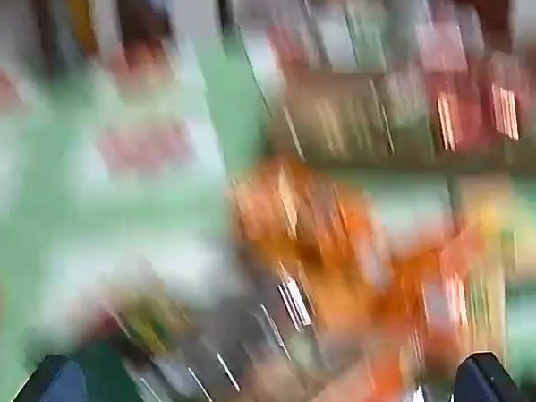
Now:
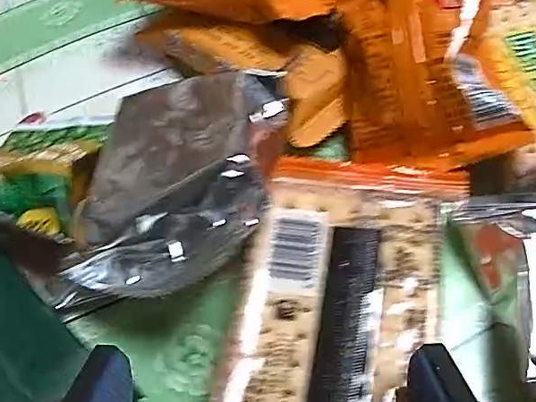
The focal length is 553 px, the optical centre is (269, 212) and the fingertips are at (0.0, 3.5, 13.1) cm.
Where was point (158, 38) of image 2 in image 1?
[244, 239]
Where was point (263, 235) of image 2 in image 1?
[277, 369]
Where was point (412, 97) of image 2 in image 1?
[396, 315]
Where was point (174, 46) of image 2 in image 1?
[253, 248]
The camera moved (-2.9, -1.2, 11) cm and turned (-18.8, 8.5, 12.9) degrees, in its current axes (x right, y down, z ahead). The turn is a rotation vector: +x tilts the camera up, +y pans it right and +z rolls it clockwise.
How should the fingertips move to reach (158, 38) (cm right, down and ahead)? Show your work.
Match in image 1: (244, 239)
Lens distortion: too large to triangulate
Depth by eye ≈ 22.3 cm
Right of the camera ≈ -4.7 cm
Down from the camera ≈ -7.4 cm
Offset = (right, down, depth) - fingertips = (-4.7, -7.4, 22.3) - (0.0, 3.5, 13.1) = (-4.7, -10.9, 9.2) cm
Between the fingers? no
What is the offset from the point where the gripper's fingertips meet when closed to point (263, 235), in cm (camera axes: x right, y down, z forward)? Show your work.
Match in image 1: (277, 369)
Lens distortion: too large to triangulate
Depth by eye ≈ 15.3 cm
Right of the camera = (x - centre x) * depth / focal length = (263 - 269) * 15.3 / 553 = -0.2 cm
Down from the camera = (y - centre y) * depth / focal length = (235 - 212) * 15.3 / 553 = 0.6 cm
Offset = (right, down, depth) - fingertips = (-0.2, 0.6, 15.3) - (0.0, 3.5, 13.1) = (-0.2, -2.9, 2.2) cm
Between the fingers? no
